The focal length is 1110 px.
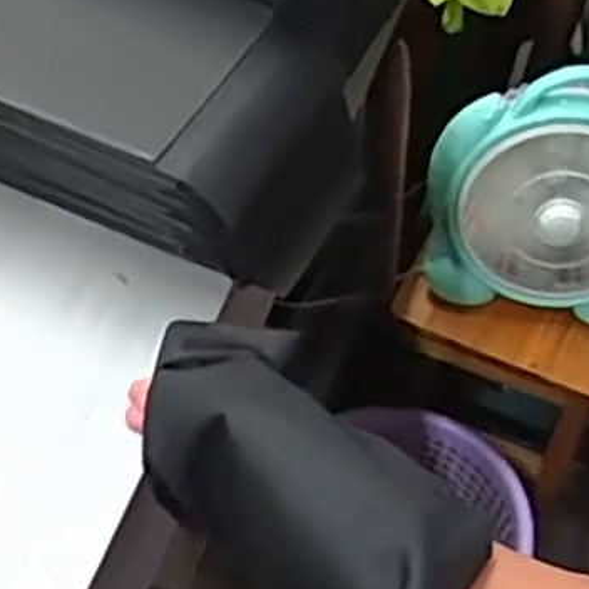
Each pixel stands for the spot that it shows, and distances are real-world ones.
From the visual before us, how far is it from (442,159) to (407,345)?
218 millimetres

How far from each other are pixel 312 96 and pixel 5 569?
344mm

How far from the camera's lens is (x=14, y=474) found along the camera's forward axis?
641 millimetres

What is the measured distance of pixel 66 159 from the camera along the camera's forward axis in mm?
666

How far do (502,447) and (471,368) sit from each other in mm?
111

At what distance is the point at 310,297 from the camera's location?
1.11 metres

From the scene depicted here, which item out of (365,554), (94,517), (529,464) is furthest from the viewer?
(529,464)

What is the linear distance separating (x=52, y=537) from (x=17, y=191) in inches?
9.38

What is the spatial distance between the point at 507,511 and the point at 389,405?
0.17 metres

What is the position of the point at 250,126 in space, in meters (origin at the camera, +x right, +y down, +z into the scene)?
(-0.027, -0.102, 0.692)

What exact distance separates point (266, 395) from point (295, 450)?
40mm

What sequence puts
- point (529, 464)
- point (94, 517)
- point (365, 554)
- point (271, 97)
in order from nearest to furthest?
point (365, 554), point (94, 517), point (271, 97), point (529, 464)

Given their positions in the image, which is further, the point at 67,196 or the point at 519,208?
the point at 519,208

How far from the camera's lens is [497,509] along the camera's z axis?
114.2 cm

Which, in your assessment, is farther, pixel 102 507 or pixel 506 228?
pixel 506 228

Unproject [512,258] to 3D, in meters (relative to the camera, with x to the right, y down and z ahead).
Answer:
(0.209, -0.034, 1.070)

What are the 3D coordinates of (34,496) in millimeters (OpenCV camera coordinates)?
(-150, 116, 635)

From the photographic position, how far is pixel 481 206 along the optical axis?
3.456ft

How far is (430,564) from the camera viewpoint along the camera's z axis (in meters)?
0.46

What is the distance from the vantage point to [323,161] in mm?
726

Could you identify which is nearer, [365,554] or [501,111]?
[365,554]

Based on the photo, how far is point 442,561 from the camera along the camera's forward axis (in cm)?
46.4

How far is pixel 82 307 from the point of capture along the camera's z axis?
694 mm
